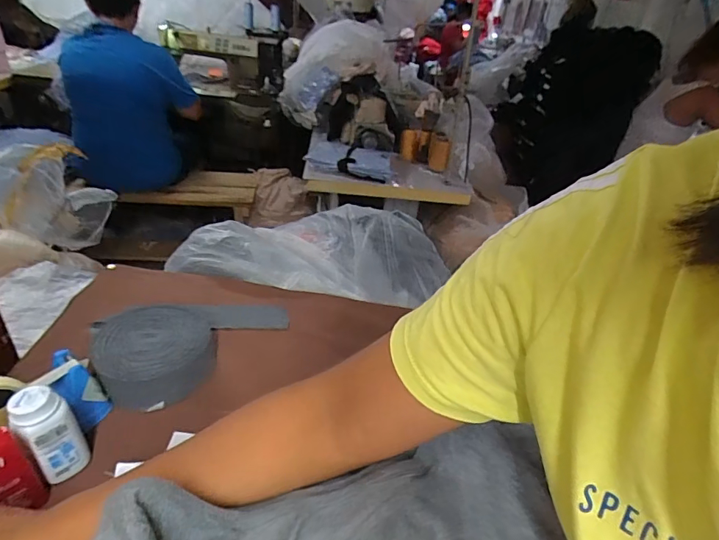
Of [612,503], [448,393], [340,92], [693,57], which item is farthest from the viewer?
[693,57]

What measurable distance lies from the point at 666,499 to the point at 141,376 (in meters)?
0.466

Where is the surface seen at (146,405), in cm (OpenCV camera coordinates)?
(-24.0, 15.2, 49.5)

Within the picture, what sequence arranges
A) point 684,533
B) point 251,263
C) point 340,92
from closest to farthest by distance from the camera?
1. point 684,533
2. point 251,263
3. point 340,92

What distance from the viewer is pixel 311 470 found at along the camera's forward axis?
340 millimetres

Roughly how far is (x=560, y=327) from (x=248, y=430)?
232 millimetres

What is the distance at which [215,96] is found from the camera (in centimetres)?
195.6

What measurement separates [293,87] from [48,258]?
1.054 m

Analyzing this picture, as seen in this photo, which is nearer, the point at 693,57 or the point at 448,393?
the point at 448,393

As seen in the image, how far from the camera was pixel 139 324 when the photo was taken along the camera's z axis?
1.780 feet

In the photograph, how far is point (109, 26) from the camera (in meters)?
1.481

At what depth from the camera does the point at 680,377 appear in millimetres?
189

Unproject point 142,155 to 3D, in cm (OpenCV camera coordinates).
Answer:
(-92.8, -48.8, 187.6)

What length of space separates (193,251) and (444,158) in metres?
1.026

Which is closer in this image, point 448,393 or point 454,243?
point 448,393

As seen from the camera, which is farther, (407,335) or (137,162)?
(137,162)

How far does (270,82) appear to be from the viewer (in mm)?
2132

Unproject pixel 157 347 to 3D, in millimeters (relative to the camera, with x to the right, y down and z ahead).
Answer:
(-234, 90, 509)

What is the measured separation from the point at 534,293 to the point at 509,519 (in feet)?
0.661

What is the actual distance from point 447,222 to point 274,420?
1286mm

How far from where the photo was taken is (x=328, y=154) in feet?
4.823

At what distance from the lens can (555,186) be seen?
2511 mm

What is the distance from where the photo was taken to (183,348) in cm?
51.5
